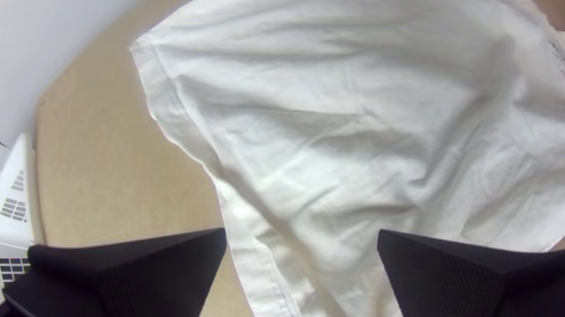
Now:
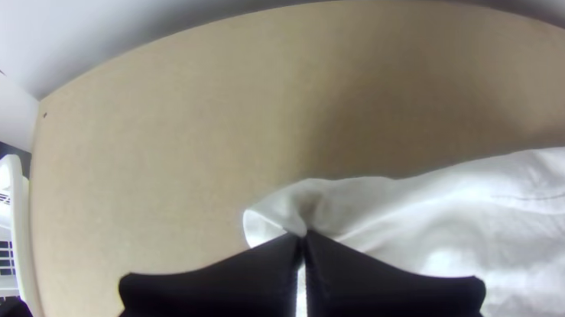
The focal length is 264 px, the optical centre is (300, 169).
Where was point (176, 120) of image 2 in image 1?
[112, 52]
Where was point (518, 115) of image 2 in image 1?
out of view
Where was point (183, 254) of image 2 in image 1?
[117, 89]
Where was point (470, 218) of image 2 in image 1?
[235, 10]
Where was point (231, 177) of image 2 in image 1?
[134, 53]
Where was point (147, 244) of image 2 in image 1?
[101, 99]
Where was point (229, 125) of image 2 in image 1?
[133, 40]
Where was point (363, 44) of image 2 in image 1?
out of view
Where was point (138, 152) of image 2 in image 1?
[97, 72]
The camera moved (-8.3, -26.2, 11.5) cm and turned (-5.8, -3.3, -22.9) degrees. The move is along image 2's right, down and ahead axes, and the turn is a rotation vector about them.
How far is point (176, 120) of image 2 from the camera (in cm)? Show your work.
In image 1: (112, 52)
Lens distortion: too large to triangulate
Depth by eye ≈ 16.6 cm
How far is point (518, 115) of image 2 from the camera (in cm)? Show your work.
In image 1: out of view, so can't triangulate
Depth by eye ≈ 15.2 cm
